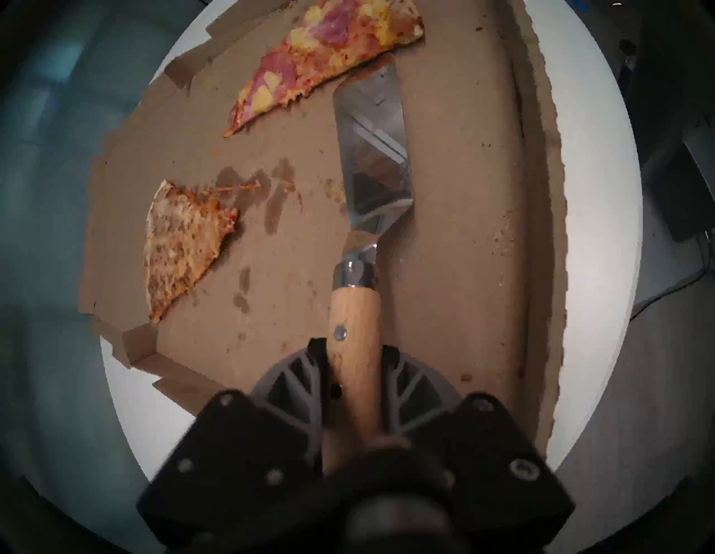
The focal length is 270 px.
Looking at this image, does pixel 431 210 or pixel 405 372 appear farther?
pixel 431 210

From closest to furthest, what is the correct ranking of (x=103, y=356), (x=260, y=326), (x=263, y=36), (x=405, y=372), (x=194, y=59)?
1. (x=405, y=372)
2. (x=260, y=326)
3. (x=263, y=36)
4. (x=194, y=59)
5. (x=103, y=356)

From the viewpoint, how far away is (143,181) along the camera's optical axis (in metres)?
0.401

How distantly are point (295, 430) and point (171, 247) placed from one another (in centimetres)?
30.2

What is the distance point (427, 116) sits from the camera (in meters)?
0.158

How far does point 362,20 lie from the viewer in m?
0.170

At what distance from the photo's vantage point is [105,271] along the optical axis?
19.31 inches

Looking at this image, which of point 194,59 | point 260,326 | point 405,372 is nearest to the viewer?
point 405,372

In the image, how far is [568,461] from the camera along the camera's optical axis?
0.107 meters

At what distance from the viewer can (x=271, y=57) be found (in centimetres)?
22.0

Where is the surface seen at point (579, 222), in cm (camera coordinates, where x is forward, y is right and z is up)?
(11.4, 10.5, 2.5)

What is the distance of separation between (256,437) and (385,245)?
4.99 inches

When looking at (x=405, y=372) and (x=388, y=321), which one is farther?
(x=388, y=321)

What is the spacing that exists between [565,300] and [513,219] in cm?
6.1

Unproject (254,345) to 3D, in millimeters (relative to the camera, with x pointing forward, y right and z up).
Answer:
(223, -85, -59)

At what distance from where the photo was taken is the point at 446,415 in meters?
0.073

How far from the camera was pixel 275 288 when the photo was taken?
0.704ft

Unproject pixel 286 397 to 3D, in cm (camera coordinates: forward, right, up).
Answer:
(8.9, -2.3, -4.1)

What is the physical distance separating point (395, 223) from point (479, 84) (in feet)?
0.313

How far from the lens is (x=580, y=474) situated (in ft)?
0.338

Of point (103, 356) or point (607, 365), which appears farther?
point (103, 356)

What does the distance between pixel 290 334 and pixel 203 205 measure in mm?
164

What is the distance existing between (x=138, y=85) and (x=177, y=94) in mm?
819
